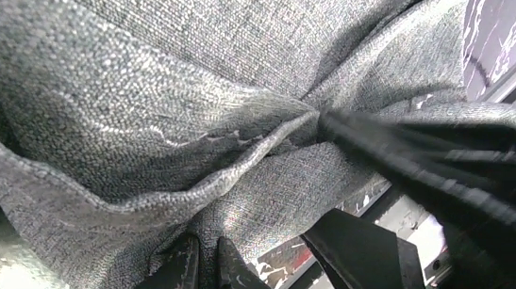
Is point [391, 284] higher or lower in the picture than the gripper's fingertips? Lower.
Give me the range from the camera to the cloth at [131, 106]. 4.1 inches.
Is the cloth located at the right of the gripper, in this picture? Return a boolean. False
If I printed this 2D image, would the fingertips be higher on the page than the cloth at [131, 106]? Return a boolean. False.
